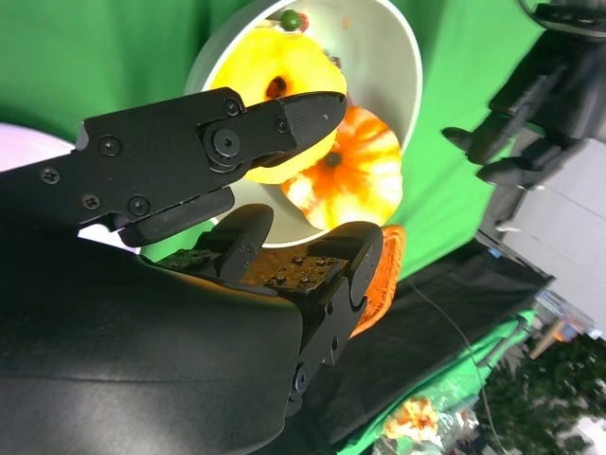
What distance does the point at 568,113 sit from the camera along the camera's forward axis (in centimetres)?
29.0

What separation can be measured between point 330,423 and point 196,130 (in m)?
0.936

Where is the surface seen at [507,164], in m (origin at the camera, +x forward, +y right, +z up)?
(0.310, 0.169, 0.053)

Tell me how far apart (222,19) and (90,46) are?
9.2cm

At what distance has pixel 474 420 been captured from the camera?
958mm

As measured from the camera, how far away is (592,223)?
2205 mm

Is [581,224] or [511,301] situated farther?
[581,224]

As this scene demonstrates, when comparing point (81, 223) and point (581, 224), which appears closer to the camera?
point (81, 223)

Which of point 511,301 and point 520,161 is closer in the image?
point 520,161

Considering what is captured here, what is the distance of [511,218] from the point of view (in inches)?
107.82

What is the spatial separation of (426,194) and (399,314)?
1.899ft

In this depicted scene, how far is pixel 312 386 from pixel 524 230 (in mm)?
2376

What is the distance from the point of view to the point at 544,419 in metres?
3.802

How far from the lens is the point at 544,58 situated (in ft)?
0.955

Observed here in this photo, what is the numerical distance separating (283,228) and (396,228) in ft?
0.510

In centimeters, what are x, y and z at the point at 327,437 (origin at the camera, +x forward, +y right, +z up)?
(82.4, 4.4, -47.6)

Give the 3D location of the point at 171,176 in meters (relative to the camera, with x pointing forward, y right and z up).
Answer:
(0.077, -0.028, 0.010)

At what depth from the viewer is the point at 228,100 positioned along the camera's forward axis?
0.281 feet

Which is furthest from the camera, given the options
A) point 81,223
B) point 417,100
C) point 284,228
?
point 284,228

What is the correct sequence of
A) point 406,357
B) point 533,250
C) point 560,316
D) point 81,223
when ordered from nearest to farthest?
point 81,223 → point 406,357 → point 560,316 → point 533,250

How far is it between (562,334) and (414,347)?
2666 mm

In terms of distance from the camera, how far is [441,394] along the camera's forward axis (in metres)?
0.965

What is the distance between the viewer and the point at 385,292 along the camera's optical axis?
53.1 centimetres
